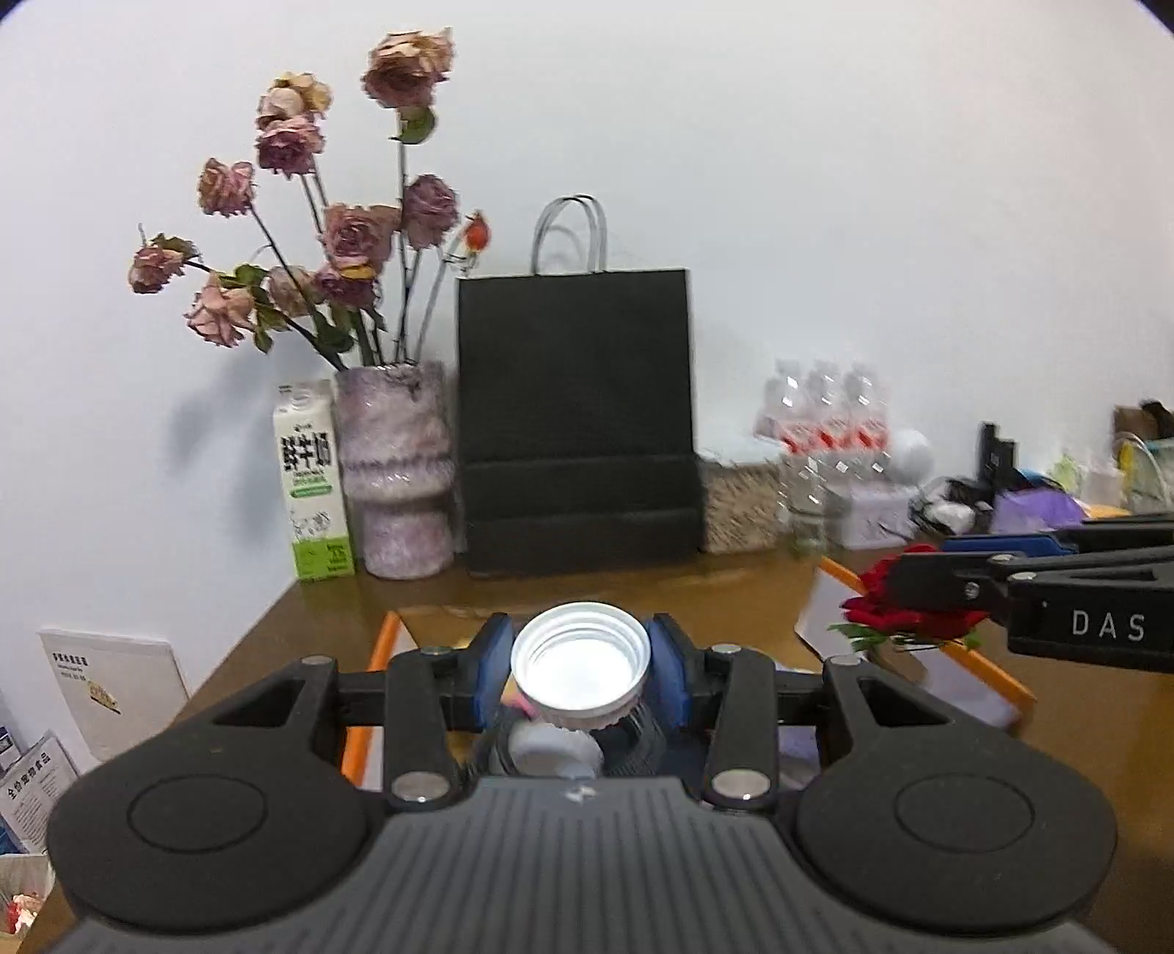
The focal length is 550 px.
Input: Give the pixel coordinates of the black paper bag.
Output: (577,419)
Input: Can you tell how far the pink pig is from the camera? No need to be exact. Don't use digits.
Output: No pink pig visible.
